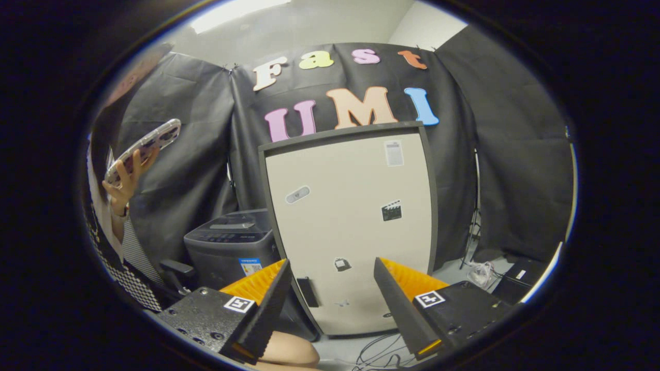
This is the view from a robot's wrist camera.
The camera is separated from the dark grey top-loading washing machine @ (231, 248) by 34 cm.
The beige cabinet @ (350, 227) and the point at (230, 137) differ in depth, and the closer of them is the beige cabinet @ (350, 227).
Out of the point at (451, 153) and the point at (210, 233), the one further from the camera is the point at (451, 153).
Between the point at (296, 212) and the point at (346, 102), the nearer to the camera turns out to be the point at (296, 212).
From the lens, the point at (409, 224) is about 27 cm away.
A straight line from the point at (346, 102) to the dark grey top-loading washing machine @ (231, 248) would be 87 cm long.
